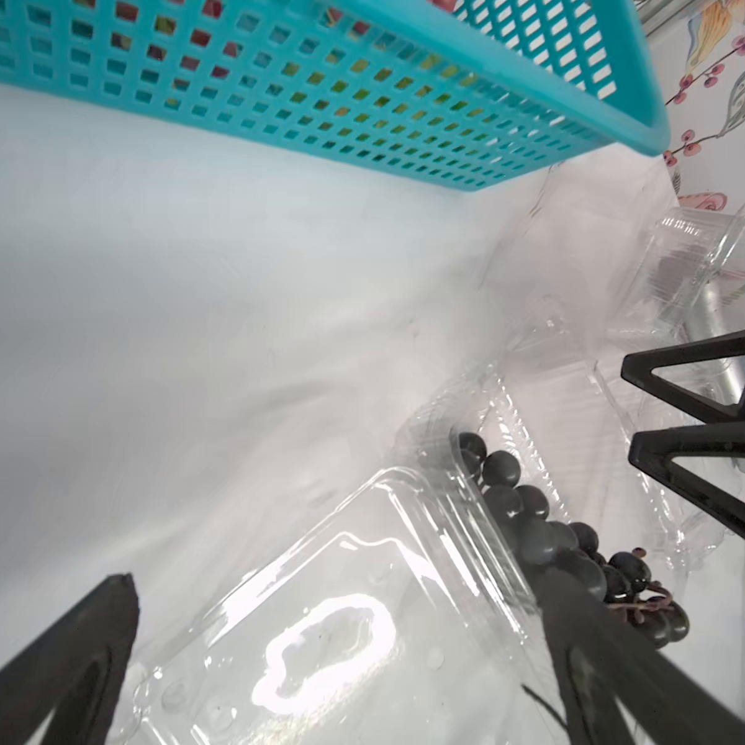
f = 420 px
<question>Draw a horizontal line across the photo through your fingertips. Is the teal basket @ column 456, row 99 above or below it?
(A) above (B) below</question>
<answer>(A) above</answer>
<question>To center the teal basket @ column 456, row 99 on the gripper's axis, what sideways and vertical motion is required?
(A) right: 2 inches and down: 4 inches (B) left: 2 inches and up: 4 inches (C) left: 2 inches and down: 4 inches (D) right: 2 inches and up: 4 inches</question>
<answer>(D) right: 2 inches and up: 4 inches</answer>
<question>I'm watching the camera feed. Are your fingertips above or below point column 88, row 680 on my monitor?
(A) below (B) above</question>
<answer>(B) above</answer>
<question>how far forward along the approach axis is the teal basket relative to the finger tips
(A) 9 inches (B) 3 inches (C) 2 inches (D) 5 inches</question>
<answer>(D) 5 inches</answer>
